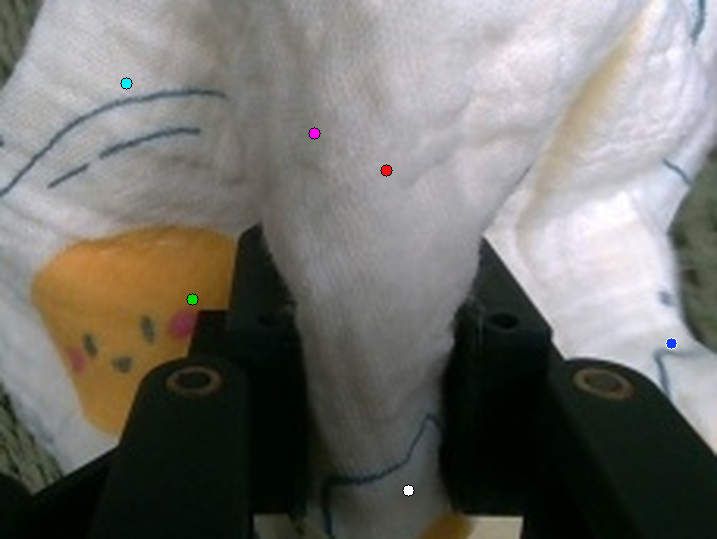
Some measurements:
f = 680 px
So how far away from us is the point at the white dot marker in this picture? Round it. Around 8 cm.
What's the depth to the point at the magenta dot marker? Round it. Around 7 cm.
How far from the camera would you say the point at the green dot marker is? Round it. Around 10 cm.
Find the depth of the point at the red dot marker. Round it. Around 7 cm.
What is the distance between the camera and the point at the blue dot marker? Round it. Around 11 cm.
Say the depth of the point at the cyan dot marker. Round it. Around 8 cm.
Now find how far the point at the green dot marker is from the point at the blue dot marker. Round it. Around 7 cm.
